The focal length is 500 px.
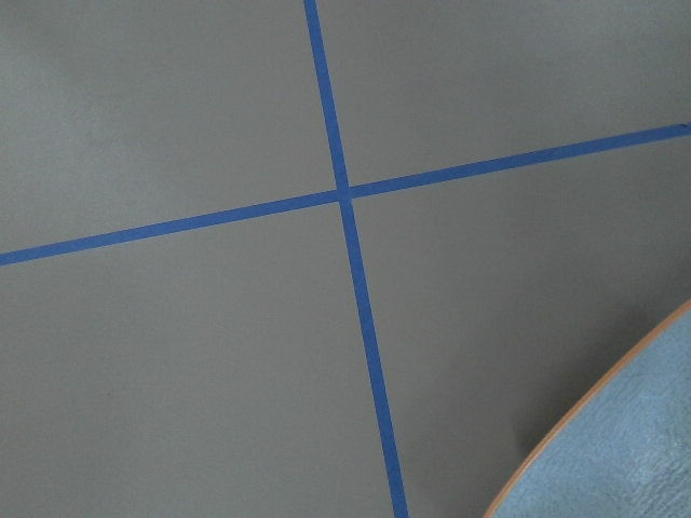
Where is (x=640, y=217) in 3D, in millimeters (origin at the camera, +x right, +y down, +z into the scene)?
(223, -33, 377)

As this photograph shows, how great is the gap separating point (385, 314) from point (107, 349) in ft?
0.726

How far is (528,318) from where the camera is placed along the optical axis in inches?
14.68

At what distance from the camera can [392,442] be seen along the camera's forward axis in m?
0.368

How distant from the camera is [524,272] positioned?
0.378 metres

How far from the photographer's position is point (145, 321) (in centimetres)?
39.7

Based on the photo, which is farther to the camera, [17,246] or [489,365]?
[17,246]

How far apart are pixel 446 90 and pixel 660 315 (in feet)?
0.772

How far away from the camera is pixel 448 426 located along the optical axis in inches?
14.43

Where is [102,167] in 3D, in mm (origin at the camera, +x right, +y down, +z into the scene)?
(-203, -78, 418)

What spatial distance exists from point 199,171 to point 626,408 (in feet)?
1.159

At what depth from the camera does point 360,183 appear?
1.311 ft

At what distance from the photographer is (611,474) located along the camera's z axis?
306mm

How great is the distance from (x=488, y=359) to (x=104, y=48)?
413 mm

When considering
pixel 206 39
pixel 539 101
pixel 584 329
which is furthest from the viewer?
pixel 206 39

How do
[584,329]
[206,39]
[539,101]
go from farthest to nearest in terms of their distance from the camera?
[206,39] → [539,101] → [584,329]

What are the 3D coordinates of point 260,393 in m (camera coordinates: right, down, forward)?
(-0.064, 0.101, 0.382)

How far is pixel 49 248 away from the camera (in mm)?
412

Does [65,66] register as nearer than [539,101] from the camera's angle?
No

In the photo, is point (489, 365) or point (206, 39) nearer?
point (489, 365)

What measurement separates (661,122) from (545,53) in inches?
4.09

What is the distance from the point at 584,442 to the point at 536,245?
144mm

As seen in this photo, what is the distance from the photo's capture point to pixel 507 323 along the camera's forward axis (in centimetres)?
37.4
